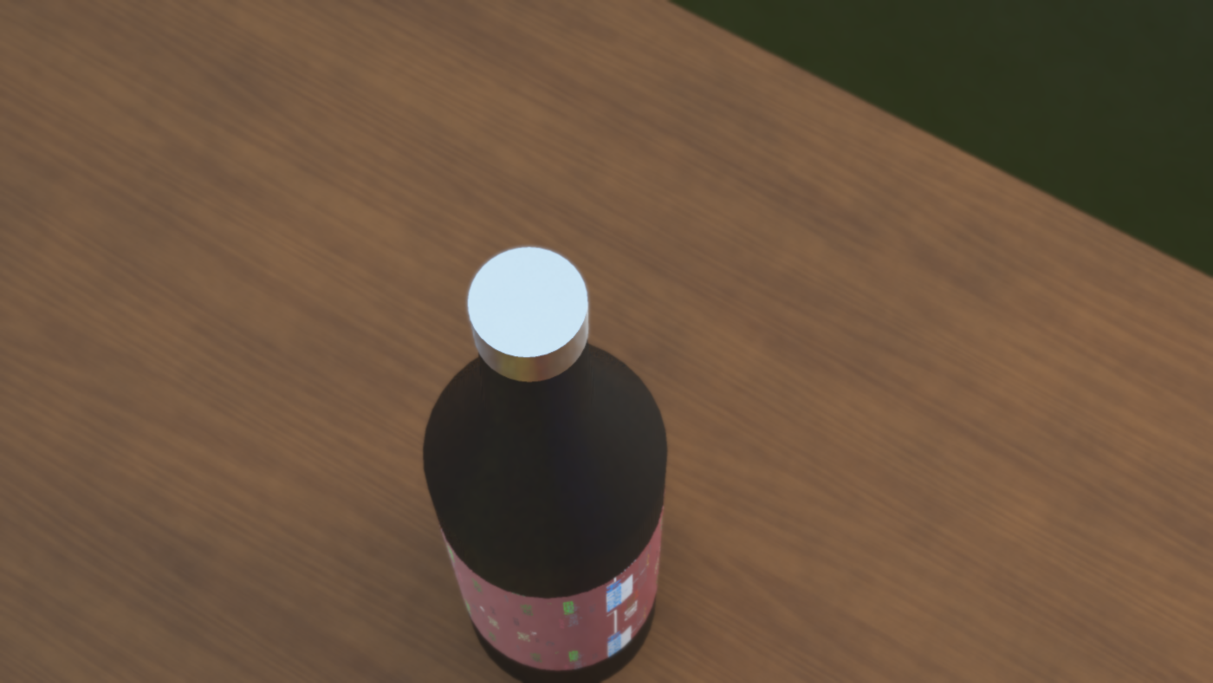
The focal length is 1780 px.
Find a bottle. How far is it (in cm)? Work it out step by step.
Location: (548, 479)
Opposite edges: (423, 457), (666, 474)
Size in pixels = √((666 - 423)² + (474 - 457)²) = 244 px
Real size ≈ 7.4 cm
Distance from the camera = focal length × real size / size in pixels = 1780 × 7.4 / 244 = 54.0 cm
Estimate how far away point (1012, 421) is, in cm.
75.2
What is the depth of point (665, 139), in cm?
80.4
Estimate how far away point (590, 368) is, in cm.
48.6
